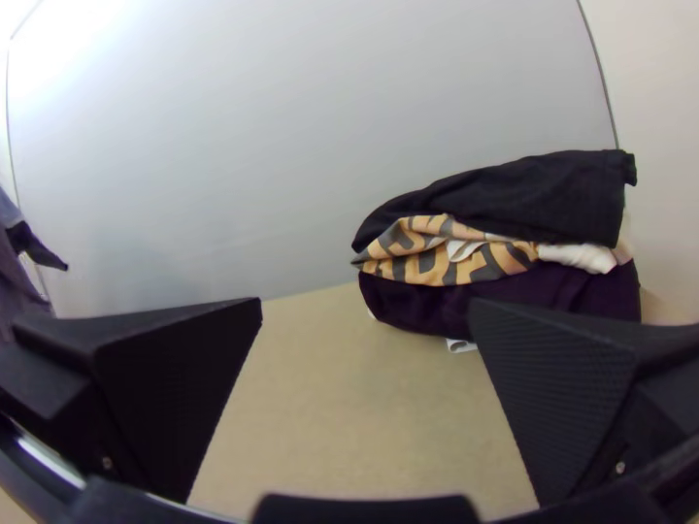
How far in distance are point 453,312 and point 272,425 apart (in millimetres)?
204

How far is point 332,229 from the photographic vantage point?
0.683 metres

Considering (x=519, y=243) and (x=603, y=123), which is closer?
(x=519, y=243)

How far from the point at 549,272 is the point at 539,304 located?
3.3 cm

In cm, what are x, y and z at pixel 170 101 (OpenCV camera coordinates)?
(-42.0, -35.3, 62.1)

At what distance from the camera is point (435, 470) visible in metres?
0.196

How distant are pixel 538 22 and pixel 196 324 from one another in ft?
2.594

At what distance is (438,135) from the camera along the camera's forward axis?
1.969 feet

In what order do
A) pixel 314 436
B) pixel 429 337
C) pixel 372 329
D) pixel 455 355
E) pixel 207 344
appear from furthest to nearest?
1. pixel 372 329
2. pixel 429 337
3. pixel 455 355
4. pixel 314 436
5. pixel 207 344

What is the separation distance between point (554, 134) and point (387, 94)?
367mm

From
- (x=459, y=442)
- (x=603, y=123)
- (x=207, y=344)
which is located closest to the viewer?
(x=207, y=344)

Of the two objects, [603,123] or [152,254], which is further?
[152,254]

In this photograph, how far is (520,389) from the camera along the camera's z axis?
0.073m

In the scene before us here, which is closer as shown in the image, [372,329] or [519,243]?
[519,243]

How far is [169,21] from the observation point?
55.3 centimetres

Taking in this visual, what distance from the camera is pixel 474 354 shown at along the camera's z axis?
30.2cm

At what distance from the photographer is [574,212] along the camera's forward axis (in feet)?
0.748

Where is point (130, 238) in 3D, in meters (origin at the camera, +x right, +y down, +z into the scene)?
(-0.584, -0.045, 0.750)

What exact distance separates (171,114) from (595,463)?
0.833 metres

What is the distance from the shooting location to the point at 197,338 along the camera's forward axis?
0.075 metres

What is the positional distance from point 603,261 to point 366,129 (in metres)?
0.502

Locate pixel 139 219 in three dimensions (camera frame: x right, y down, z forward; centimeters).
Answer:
(-54.0, -9.2, 72.9)

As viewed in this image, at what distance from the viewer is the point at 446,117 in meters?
0.587
